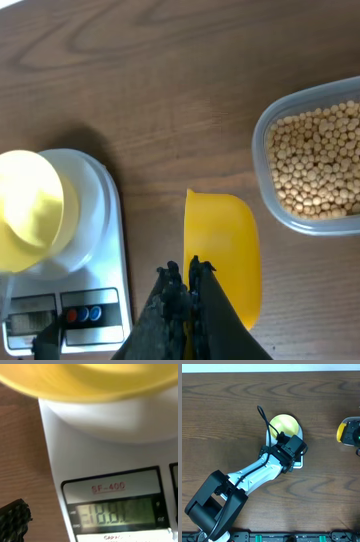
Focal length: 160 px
jaw tip to the display @ (116, 511) distance: 16 mm
